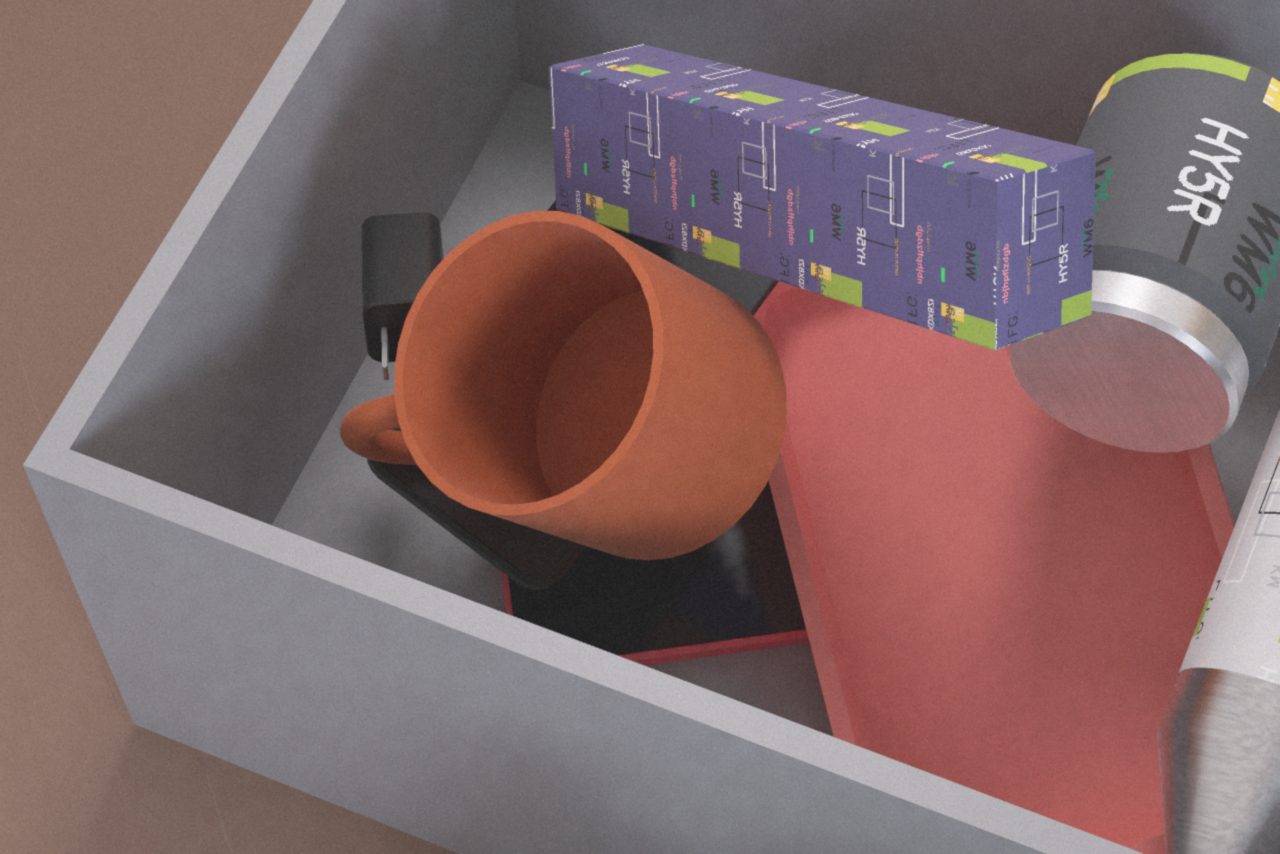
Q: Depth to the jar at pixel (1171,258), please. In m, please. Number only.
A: 0.717
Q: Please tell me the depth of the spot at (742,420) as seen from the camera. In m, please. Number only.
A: 0.730
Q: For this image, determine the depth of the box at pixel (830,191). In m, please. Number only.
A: 0.707
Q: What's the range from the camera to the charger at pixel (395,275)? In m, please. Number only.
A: 0.784
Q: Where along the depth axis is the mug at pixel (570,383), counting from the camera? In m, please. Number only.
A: 0.787
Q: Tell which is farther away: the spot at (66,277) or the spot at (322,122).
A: spot at (66,277)
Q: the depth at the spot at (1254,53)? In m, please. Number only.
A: 0.803
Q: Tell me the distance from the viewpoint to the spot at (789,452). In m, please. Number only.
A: 0.843
